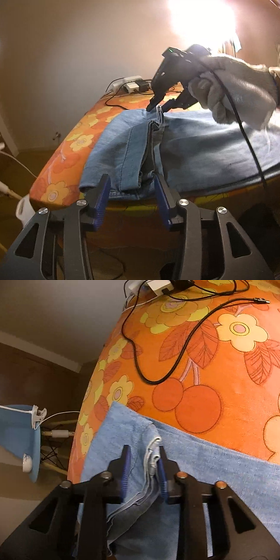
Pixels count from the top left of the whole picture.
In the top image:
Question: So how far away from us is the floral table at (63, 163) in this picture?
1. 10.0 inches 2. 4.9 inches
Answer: 1. 10.0 inches

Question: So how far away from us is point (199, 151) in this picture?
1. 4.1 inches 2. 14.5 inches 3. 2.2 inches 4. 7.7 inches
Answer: 4. 7.7 inches

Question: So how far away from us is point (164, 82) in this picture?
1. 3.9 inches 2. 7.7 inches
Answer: 2. 7.7 inches

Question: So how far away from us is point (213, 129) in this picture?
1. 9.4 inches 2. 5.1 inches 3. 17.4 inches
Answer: 1. 9.4 inches

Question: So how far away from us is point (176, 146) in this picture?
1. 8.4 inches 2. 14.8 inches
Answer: 1. 8.4 inches

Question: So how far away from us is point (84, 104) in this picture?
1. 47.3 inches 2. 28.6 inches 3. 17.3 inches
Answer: 2. 28.6 inches

